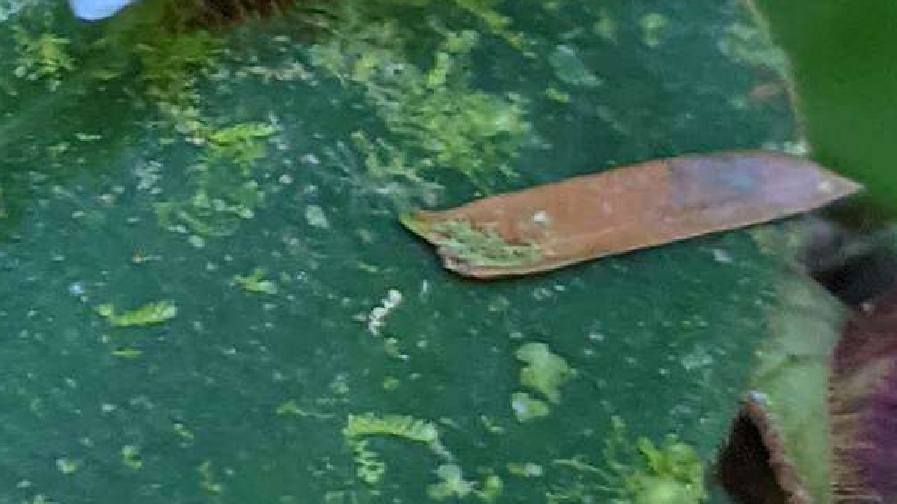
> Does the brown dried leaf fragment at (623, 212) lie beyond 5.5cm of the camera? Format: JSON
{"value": true}
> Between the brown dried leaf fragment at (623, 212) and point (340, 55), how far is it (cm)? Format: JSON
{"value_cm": 1.2}
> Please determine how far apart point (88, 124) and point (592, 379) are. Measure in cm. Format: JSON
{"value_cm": 2.1}
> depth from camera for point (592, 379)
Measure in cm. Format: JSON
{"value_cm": 10.5}
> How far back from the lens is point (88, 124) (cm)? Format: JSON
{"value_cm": 10.5}
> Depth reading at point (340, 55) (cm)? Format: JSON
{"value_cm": 11.1}
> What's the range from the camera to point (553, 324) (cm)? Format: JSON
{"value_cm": 10.6}
